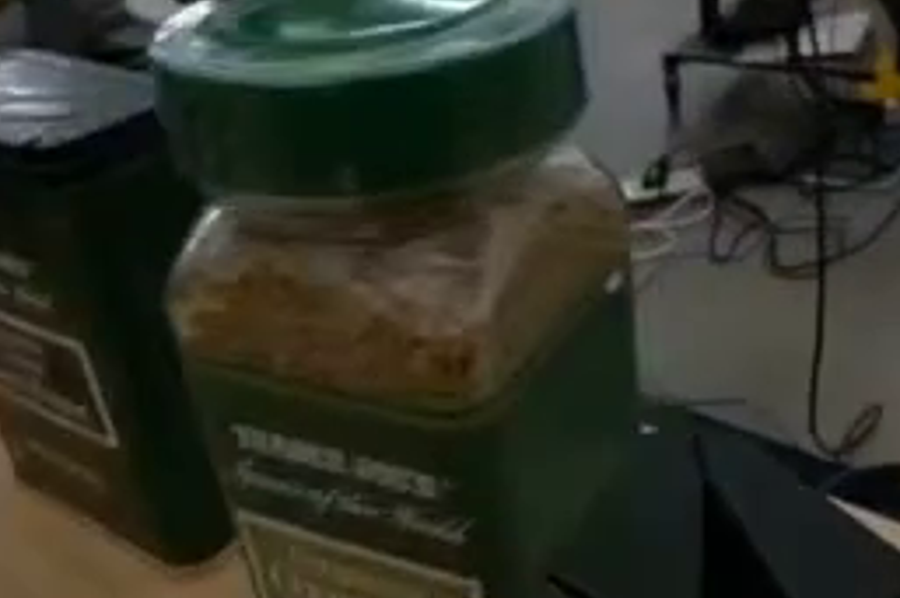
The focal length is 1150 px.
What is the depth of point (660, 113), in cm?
276.6
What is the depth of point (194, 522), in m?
0.197
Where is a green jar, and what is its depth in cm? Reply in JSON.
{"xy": [400, 278], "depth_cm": 11.8}
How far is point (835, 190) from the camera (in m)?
2.330
